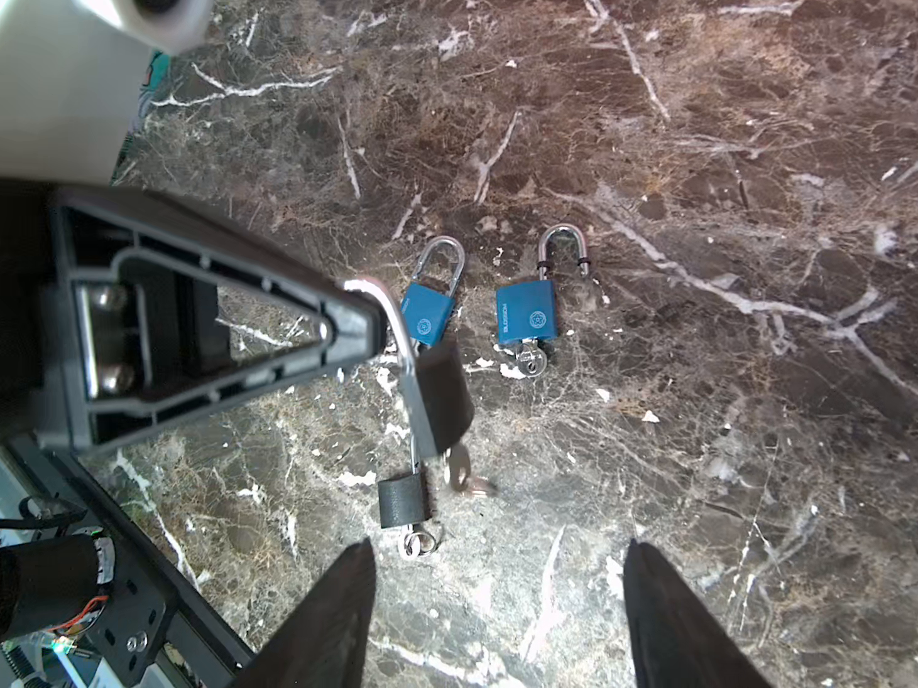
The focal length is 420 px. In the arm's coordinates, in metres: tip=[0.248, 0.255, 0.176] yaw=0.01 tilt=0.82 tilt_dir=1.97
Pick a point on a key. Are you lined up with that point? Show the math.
Key: at (527, 362)
Where the gripper would land if lowered vertically: (600, 497)
Gap right in the picture ≈ -0.037 m
Gap up in the picture ≈ 0.074 m
Picture right, in the arm's axes = (cos(yaw), sin(yaw)) = (cos(0.01), sin(0.01)) = (1.000, 0.010)
Picture up, in the arm's axes = (-sin(yaw), cos(yaw)) = (-0.010, 1.000)
Move = gap right × picture right + gap up × picture up = -0.037 × (1.000, 0.010) + 0.074 × (-0.010, 1.000) = (-0.038, 0.074) m
New position = tip + move = (0.248, 0.255) + (-0.038, 0.074) = (0.210, 0.329) m
Distance to move = √((-0.038)² + 0.074²) = 0.083 m
Lined up (within 0.02 m)? 0.083 ≥ 0.02, so no
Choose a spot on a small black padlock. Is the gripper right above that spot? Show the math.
Small black padlock: at (403, 498)
Where the gripper would land if lowered vertically: (600, 497)
Gap right in the picture ≈ -0.121 m
Gap up in the picture ≈ -0.003 m
Picture right, in the arm's axes = (cos(yaw), sin(yaw)) = (cos(0.01), sin(0.01)) = (1.000, 0.010)
Picture up, in the arm's axes = (-sin(yaw), cos(yaw)) = (-0.010, 1.000)
Move = gap right × picture right + gap up × picture up = -0.121 × (1.000, 0.010) + (-0.003) × (-0.010, 1.000) = (-0.121, -0.004) m
New position = tip + move = (0.248, 0.255) + (-0.121, -0.004) = (0.127, 0.251) m
Distance to move = √((-0.121)² + (-0.004)²) = 0.121 m
Lined up (within 0.02 m)? 0.121 ≥ 0.02, so no
